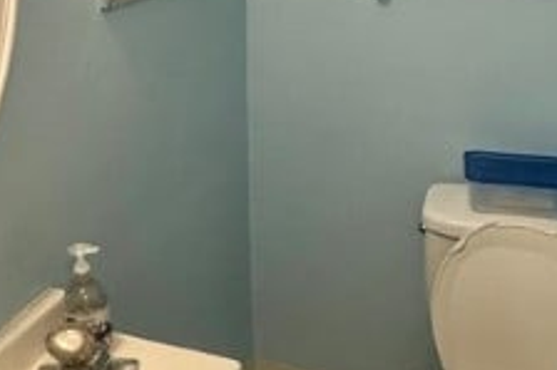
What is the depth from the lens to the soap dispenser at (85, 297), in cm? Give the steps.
Edges: (81, 242), (95, 338)
Physical size parallel to the image plane ≈ 15.6 cm
Apparent size = √((95 − 81)² + (338 − 242)²) = 97 px
Focal length ≈ 720 px
Distance = focal length × physical size / apparent size = 720 × 15.6 / 97 = 115.8 cm
